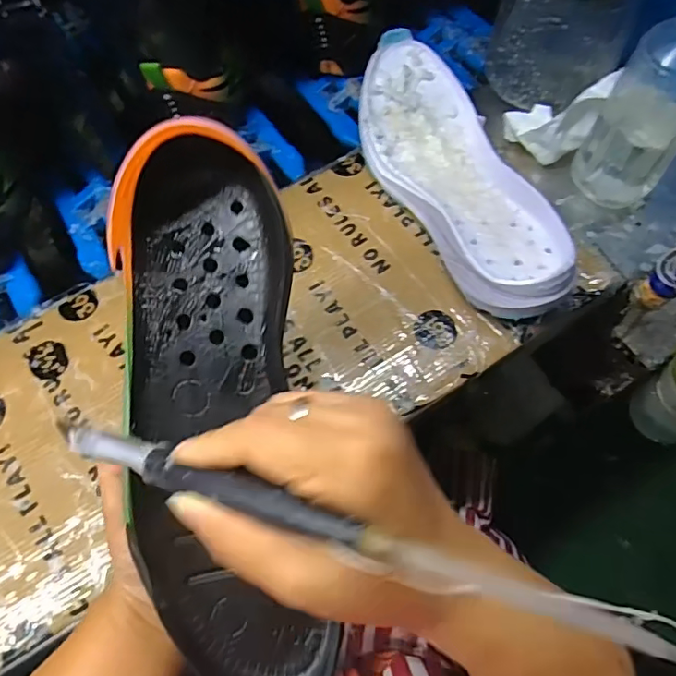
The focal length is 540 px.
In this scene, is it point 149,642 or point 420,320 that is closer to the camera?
point 149,642

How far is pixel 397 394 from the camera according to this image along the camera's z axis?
1.339 feet

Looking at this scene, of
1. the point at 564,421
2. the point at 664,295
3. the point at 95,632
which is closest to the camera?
the point at 95,632

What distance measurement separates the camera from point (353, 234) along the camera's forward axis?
0.467m

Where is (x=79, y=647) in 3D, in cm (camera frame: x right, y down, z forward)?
(-13.6, 16.3, 28.5)

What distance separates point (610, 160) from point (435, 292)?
0.178 m

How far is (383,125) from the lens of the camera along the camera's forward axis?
477 millimetres

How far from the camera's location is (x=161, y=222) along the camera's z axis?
283mm

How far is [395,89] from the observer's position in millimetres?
488

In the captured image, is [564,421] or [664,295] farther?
[564,421]

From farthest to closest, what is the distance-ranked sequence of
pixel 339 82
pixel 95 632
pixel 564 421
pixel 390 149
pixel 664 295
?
pixel 564 421
pixel 339 82
pixel 390 149
pixel 664 295
pixel 95 632

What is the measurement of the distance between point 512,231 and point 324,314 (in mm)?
164

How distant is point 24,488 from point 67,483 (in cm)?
3.1

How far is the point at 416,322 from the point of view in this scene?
43.0 cm

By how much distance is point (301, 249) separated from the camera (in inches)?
18.10

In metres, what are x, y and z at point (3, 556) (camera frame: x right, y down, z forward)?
(-0.230, 0.150, 0.373)

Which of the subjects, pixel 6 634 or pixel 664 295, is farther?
pixel 664 295

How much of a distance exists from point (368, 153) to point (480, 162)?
9.7 centimetres

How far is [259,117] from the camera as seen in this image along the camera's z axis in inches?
23.61

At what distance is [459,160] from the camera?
1.518ft

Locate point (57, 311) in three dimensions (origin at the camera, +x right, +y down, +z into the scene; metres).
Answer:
(-0.233, -0.022, 0.450)

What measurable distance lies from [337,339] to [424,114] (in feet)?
0.726

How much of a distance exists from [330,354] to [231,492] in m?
0.238
